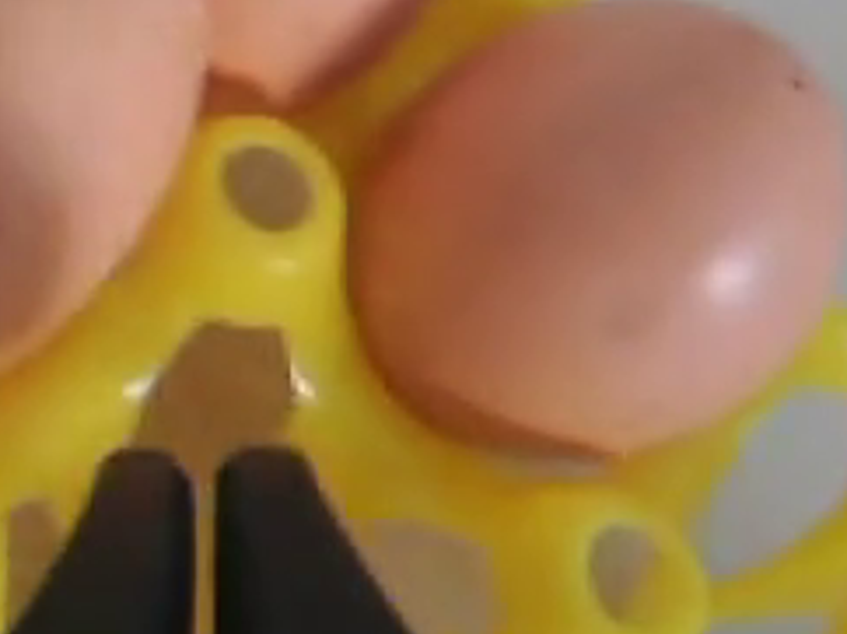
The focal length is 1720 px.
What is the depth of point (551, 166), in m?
0.15
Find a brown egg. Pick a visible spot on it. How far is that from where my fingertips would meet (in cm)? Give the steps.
Where the fingertips would meet: pixel (220, 564), depth ≈ 12.0 cm
Brown egg: pixel (603, 218), depth ≈ 15.0 cm
Ahead = object depth - fingertip depth = 15.0 - 12.0 = 3.0 cm
Right of the fingertips ≈ 3.3 cm
Down from the fingertips ≈ -2.2 cm
Straight-line distance = √(ahead² + right² + down²) = √(3.0² + 3.3² + (-2.2)²) = 5.0 cm
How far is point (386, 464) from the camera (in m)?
0.16
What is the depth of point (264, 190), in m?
0.15
